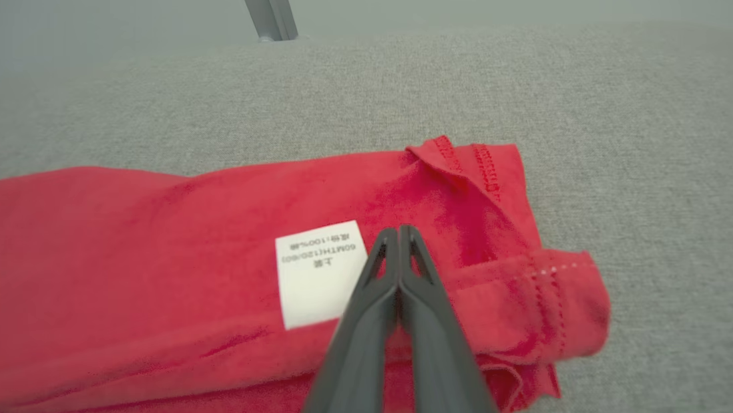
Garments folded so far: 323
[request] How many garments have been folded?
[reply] So far, 323 garments have been folded.
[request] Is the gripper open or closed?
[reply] It looks closed
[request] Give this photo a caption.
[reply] A robot gripper reaches over red fabric lying on a grey surface.
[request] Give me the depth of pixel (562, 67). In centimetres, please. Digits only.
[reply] 21.4
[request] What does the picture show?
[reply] A dark two-fingered gripper is held over a piece of red cloth with a white label, on a grey textured surface.
